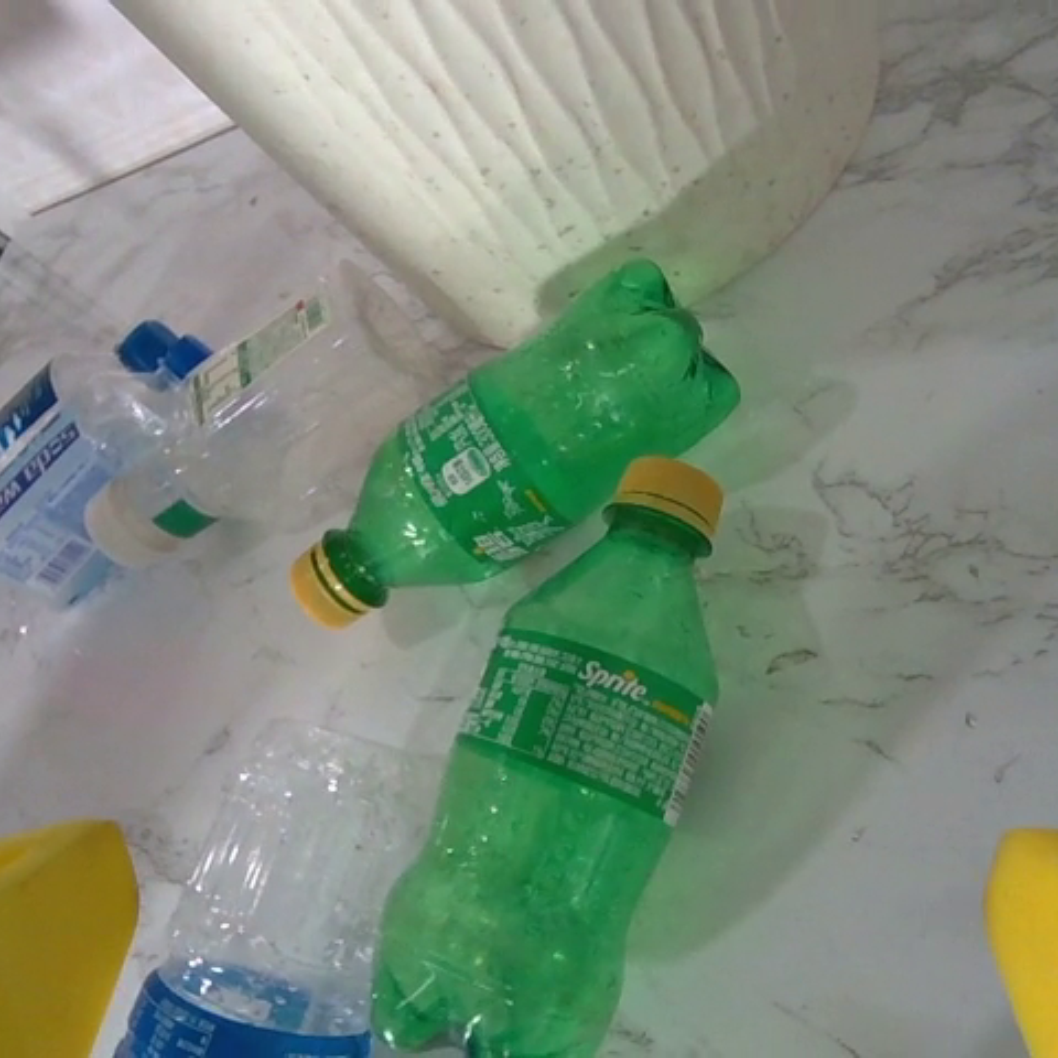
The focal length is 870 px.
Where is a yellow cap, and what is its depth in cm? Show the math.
Pixel: (660, 483)
Edges: (626, 472), (718, 509)
Size in pixels = √((718 - 626)² + (509 - 472)²) = 99 px
Real size ≈ 2.8 cm
Distance = focal length × real size / size in pixels = 870 × 2.8 / 99 = 24.6 cm
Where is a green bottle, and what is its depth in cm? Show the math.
Pixel: (503, 926)
Edges: (461, 729), (682, 801)
Size in pixels = √((682 - 461)² + (801 - 729)²) = 232 px
Real size ≈ 5.6 cm
Distance = focal length × real size / size in pixels = 870 × 5.6 / 232 = 21.0 cm
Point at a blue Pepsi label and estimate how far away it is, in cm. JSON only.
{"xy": [170, 1026], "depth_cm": 20.9}
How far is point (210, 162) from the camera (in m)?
0.605
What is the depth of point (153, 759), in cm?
35.2
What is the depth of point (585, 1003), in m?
0.201
